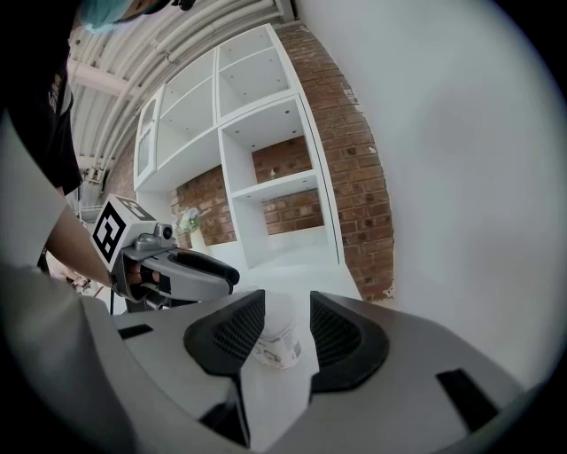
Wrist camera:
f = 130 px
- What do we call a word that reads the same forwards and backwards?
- A word that reads the same in both directions is called a palindrome.
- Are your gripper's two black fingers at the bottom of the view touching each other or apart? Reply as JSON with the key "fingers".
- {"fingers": "apart"}
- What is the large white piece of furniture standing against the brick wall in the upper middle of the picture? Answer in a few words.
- A white shelving unit
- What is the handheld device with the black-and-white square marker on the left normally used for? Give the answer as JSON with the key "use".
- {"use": "gripping and picking up objects"}
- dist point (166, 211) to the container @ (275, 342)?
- around 109.1 cm
